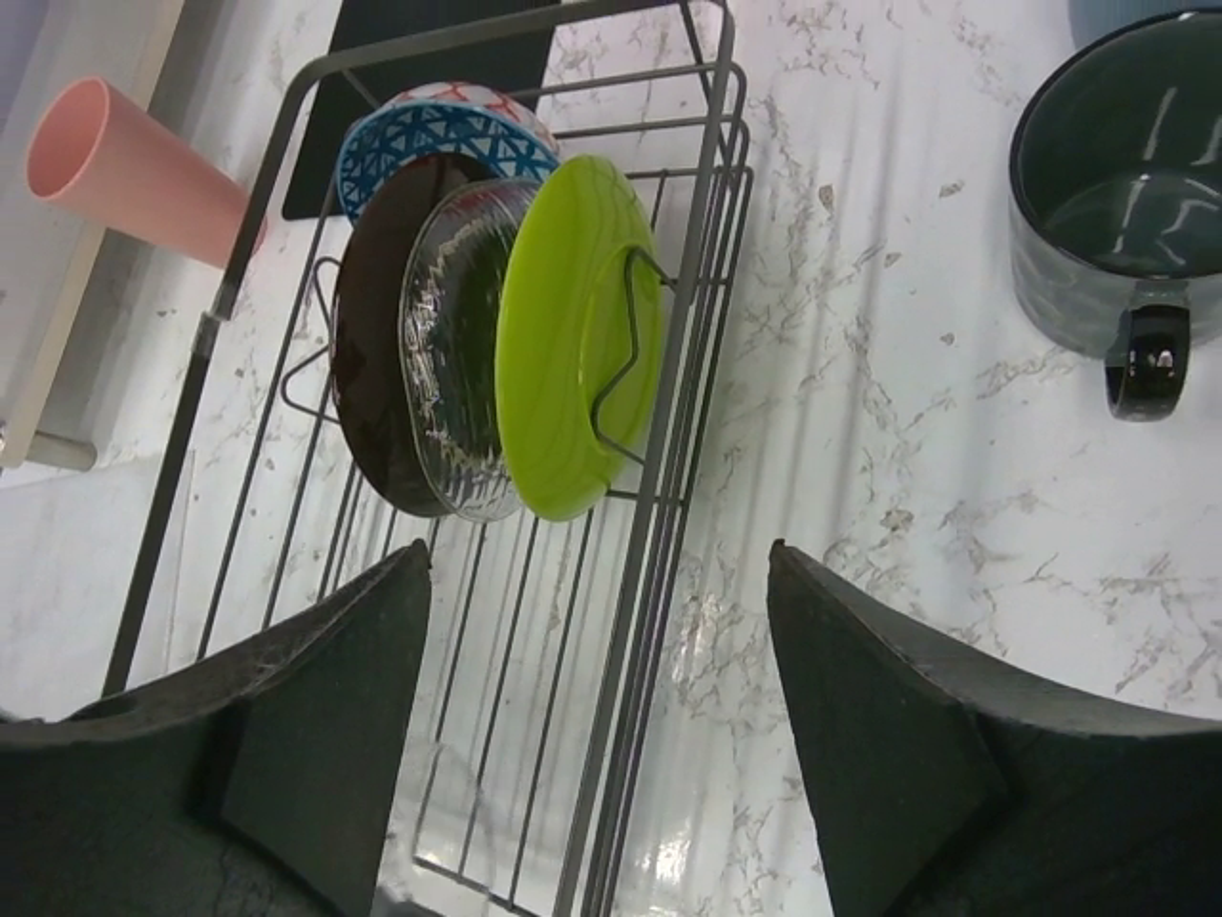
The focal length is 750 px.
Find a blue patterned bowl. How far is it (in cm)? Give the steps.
Pixel: (430, 125)
Opposite edges: (334, 164), (540, 123)
Size in the image = √((540 - 334)² + (164 - 123)²) = 210 px
Real size ≈ 9.8 cm
Depth = focal length × real size / size in the image = 750 × 9.8 / 210 = 35.0 cm
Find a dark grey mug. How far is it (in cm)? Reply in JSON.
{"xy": [1127, 211], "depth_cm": 29.7}
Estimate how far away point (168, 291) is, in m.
0.605
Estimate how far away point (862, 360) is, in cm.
33.8
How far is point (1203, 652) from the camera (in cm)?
26.1
